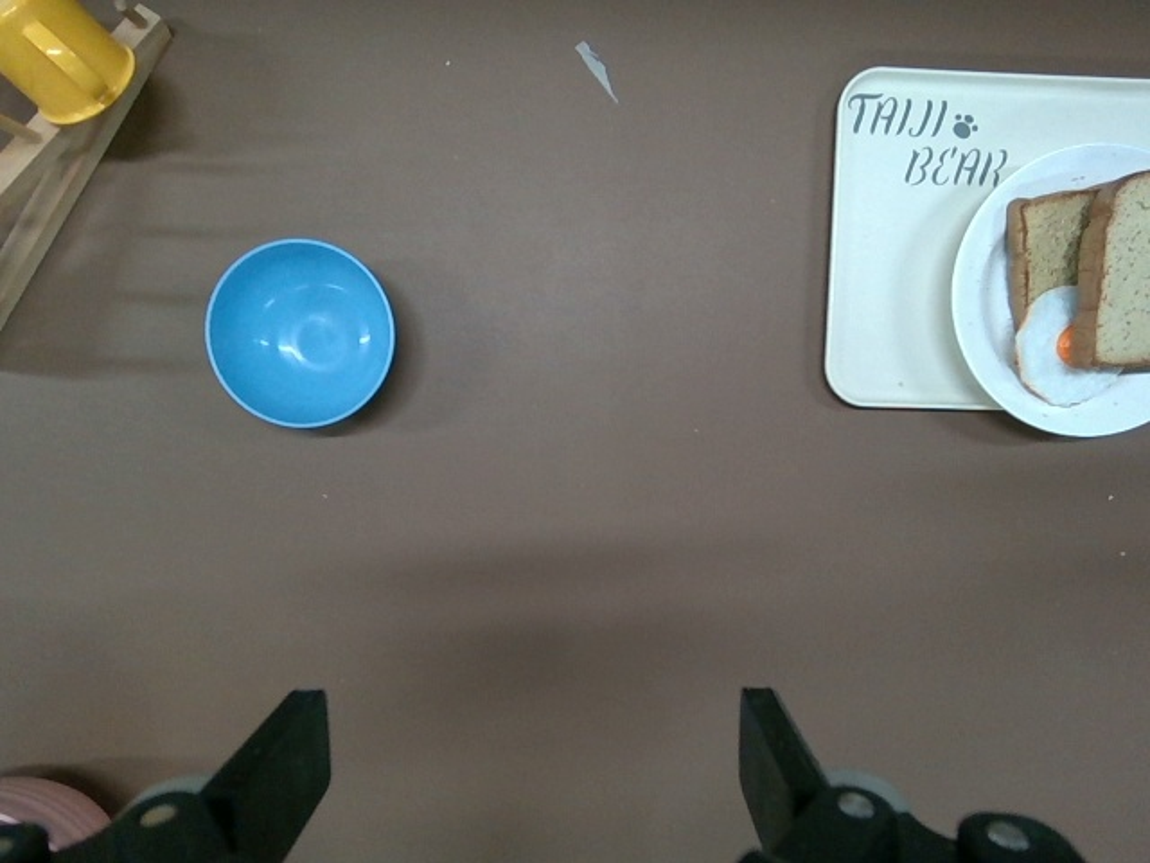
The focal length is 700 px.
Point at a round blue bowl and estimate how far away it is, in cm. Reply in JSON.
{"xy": [300, 324], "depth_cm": 53.5}
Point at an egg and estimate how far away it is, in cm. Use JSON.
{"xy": [1064, 385], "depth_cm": 54.6}
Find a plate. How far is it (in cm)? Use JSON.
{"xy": [980, 304], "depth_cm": 55.2}
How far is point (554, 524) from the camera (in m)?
0.564
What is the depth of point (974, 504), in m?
0.578
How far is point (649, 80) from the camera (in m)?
0.541
